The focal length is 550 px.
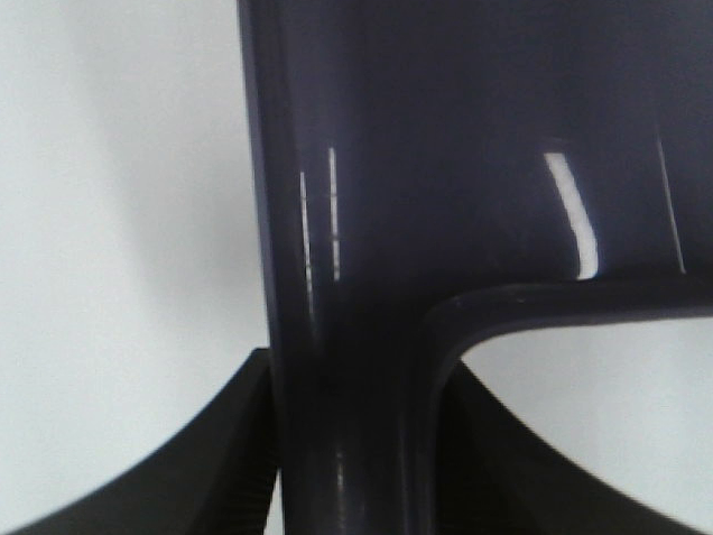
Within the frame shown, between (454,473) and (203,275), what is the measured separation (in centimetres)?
10.4

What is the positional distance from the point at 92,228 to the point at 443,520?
0.13 metres

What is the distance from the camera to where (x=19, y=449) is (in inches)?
7.53

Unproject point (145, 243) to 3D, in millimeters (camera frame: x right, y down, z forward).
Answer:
(-64, -7, 169)

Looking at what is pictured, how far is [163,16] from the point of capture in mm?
147

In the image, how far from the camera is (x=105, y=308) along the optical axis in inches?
6.83

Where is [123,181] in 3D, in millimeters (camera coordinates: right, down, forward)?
(-69, -26, 163)

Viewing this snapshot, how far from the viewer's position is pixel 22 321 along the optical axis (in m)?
0.17

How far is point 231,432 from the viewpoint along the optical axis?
0.276 ft

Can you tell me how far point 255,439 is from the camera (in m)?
0.09

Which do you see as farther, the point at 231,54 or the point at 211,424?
the point at 231,54

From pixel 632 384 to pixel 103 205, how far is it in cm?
16.9

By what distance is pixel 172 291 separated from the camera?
0.17 m

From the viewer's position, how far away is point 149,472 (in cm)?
7.3

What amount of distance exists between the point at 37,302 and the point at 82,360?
0.91 inches

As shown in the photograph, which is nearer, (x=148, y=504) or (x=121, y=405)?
(x=148, y=504)

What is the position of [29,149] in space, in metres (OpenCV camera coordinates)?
(-0.093, -0.034, 0.158)

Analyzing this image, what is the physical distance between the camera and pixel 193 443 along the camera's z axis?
8.1 cm

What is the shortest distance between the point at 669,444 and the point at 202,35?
7.34 inches

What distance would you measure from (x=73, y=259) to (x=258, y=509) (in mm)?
111
